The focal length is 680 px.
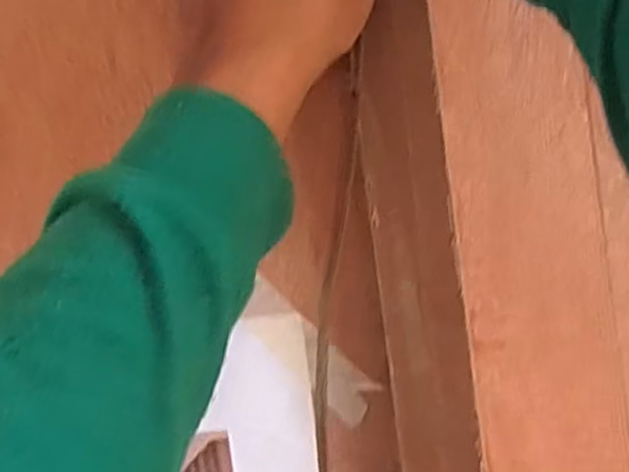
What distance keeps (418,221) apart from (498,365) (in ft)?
0.30

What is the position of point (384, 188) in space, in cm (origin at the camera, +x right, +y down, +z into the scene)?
(3.6, -2.5, 33.0)

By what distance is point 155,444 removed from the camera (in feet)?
0.65

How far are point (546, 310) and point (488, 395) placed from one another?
5.4cm

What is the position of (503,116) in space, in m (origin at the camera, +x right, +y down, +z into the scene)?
(0.098, -0.062, 0.333)

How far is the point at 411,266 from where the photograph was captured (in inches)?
13.21

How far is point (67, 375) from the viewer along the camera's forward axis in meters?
0.19

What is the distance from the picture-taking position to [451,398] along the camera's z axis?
34.8cm

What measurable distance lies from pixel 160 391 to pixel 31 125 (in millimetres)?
241

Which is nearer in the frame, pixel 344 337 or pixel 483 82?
pixel 483 82

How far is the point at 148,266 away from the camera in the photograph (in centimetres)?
20.1

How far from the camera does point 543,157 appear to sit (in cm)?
33.4

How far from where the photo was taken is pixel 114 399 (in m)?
0.19

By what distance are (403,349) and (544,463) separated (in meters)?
0.10

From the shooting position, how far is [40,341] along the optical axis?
19.4cm

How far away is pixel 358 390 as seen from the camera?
1.231 feet

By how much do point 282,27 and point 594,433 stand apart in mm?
265

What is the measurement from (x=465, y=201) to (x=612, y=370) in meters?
0.12

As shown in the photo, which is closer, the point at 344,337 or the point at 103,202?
the point at 103,202

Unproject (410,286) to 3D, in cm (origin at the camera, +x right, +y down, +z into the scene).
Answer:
(4.9, 2.3, 33.7)

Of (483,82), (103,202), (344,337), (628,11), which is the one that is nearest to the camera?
(628,11)

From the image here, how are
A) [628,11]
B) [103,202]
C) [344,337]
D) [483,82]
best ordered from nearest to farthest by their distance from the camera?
[628,11] < [103,202] < [483,82] < [344,337]

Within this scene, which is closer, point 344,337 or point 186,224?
point 186,224
